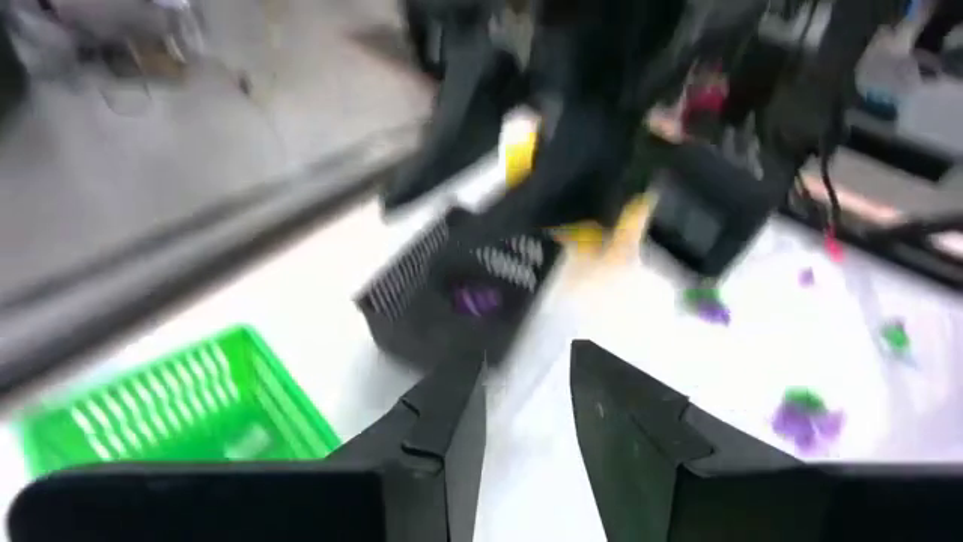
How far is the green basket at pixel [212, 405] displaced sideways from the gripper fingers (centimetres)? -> Close to 18.0 cm to the left.
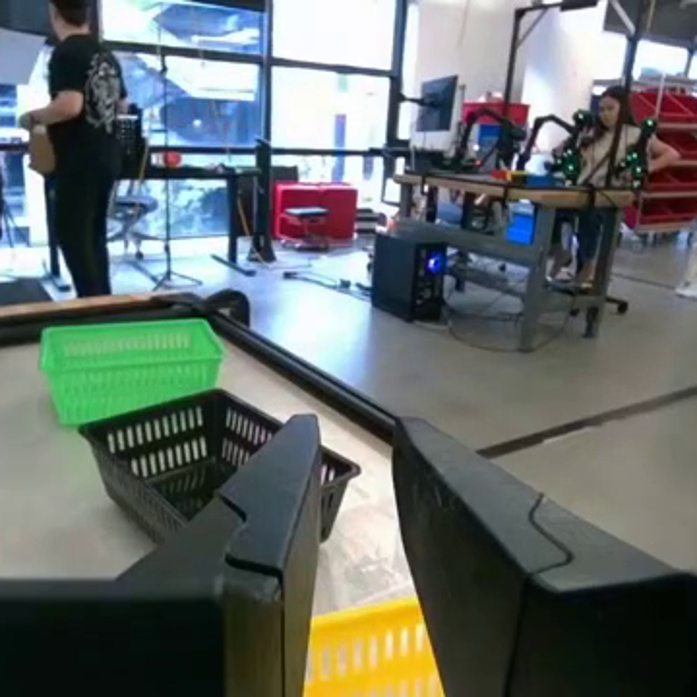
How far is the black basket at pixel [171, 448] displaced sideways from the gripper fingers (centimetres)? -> Close to 11.1 cm to the left.
